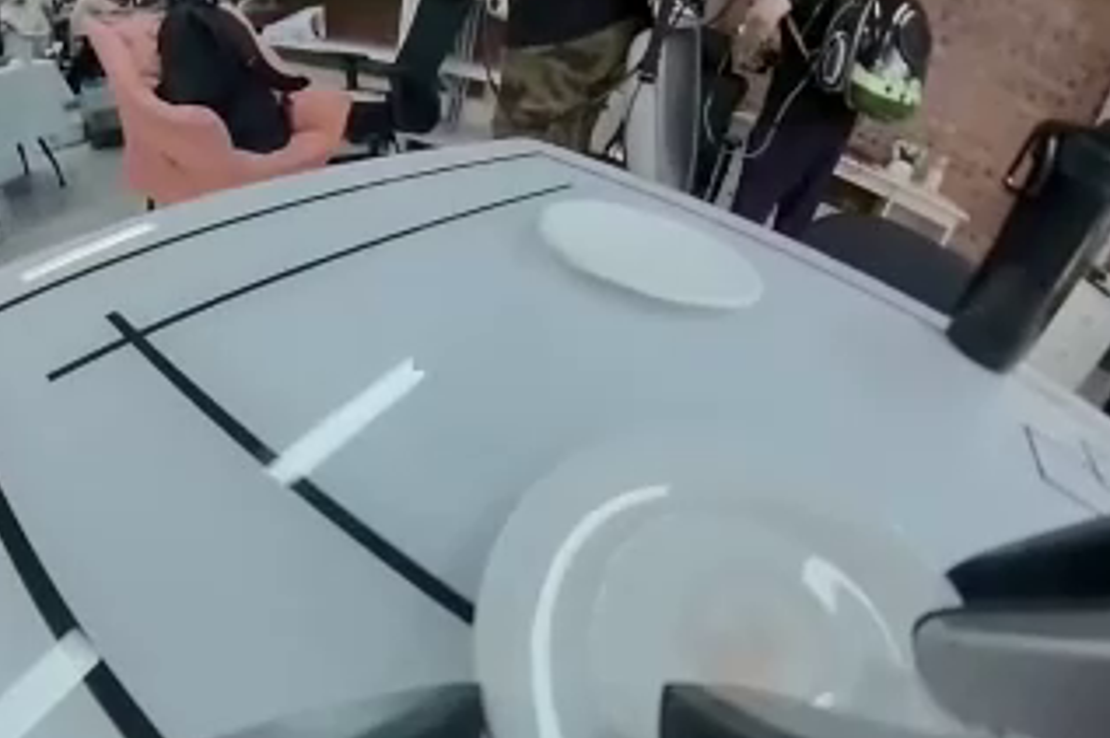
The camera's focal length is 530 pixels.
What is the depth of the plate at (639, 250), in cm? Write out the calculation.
Actual size ≈ 15.6 cm
Edge pixels: (540, 216), (763, 290)
Size in pixels = √((763 - 540)² + (290 - 216)²) = 235 px
Distance = focal length · actual size / size in pixels = 530 · 15.6 / 235 = 35.2 cm
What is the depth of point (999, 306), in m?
0.328
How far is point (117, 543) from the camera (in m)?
0.121
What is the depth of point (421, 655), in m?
0.123
